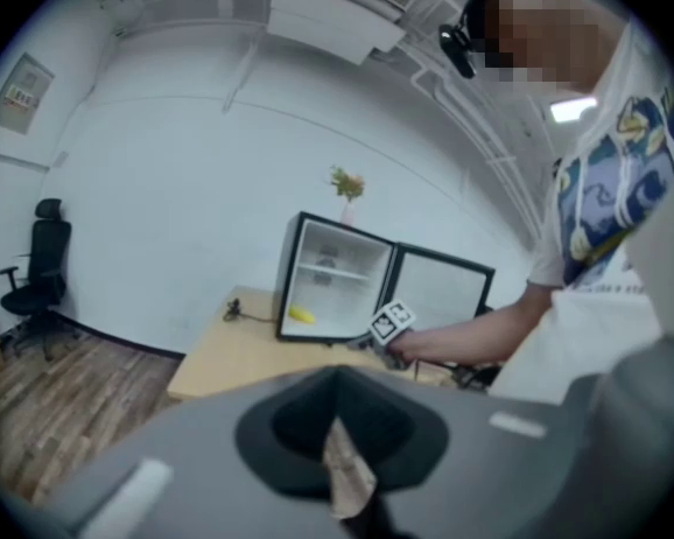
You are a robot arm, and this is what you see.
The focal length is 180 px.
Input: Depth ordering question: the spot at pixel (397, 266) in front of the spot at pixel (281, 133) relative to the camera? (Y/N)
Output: Y.
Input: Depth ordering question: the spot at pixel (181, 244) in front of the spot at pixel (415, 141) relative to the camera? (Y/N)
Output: Y.
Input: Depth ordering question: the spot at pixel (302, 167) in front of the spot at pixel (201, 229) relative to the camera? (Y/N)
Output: N.
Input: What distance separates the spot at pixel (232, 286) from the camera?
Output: 46.0 inches.
